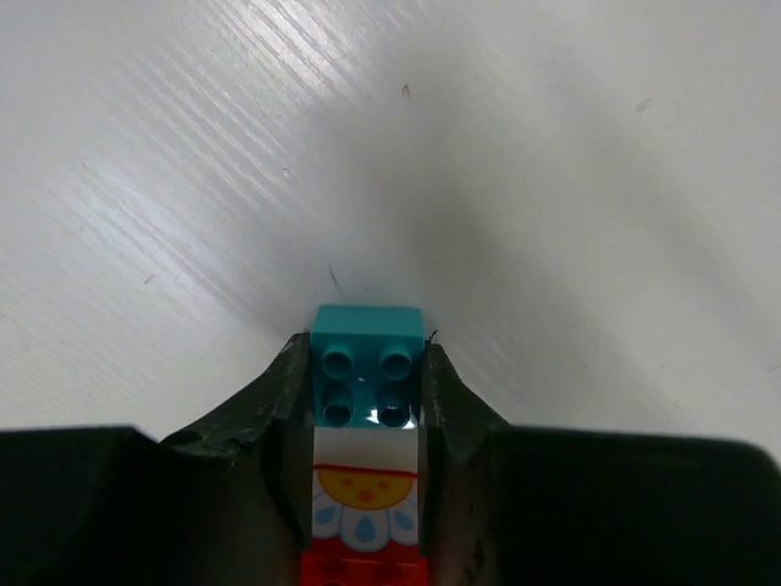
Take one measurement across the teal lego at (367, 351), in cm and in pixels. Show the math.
Actual span ≈ 3.6 cm
Edges: (365, 427), (369, 307)
Apparent span = sqrt((369 - 365)^2 + (427 - 307)^2) = 120 px
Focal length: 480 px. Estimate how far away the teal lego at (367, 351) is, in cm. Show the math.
Distance = focal length * actual span / apparent span = 480 * 3.6 / 120 = 14.4 cm
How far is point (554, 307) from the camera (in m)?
0.151
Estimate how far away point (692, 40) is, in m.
0.126
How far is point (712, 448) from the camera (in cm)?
3.3
